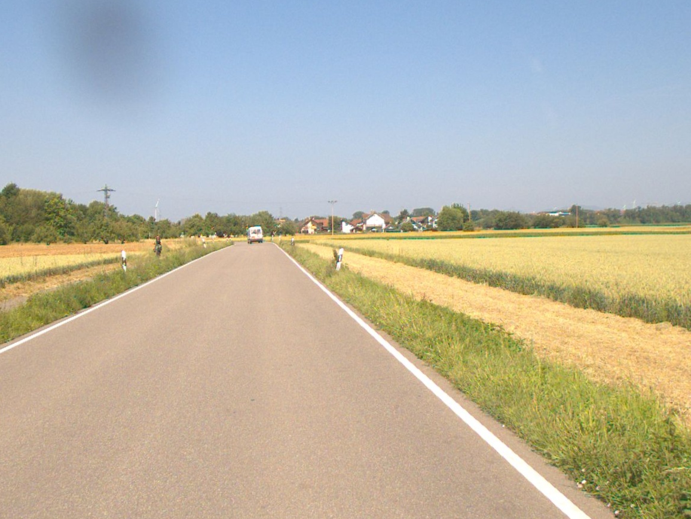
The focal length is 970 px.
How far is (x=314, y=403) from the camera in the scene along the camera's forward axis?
8822 mm

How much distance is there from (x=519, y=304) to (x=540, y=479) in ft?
63.6

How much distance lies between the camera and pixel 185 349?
41.9 feet

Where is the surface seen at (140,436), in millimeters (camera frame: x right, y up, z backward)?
(-1583, -1299, -7387)

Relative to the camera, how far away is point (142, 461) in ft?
21.3

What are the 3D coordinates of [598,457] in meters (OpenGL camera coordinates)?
(1.61, -1.20, -6.31)

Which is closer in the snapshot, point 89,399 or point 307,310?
point 89,399

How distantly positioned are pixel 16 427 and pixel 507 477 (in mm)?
4057

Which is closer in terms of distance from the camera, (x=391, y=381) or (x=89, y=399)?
(x=89, y=399)

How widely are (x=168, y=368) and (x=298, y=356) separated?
1.81m

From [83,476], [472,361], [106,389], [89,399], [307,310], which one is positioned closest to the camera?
[83,476]

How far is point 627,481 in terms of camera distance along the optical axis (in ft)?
18.9

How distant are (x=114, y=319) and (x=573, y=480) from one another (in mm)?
13366

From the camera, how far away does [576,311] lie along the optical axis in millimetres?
23061

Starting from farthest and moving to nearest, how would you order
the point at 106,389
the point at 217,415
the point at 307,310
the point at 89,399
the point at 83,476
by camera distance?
the point at 307,310 > the point at 106,389 > the point at 89,399 > the point at 217,415 > the point at 83,476

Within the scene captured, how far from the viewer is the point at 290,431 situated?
24.9 feet

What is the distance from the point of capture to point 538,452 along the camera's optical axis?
23.2 feet

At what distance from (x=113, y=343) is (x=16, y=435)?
657 centimetres

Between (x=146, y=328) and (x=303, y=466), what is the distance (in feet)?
32.5

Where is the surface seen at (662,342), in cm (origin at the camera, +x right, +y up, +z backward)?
(546, -135, -1711)

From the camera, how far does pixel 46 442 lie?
286 inches

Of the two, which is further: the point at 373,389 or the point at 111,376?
the point at 111,376

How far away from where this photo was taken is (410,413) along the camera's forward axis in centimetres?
839
